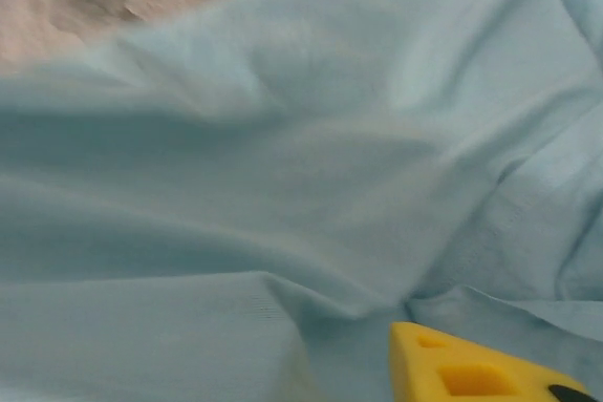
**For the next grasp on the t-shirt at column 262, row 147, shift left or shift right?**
left

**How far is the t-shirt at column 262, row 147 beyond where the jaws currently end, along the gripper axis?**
roughly 162 mm

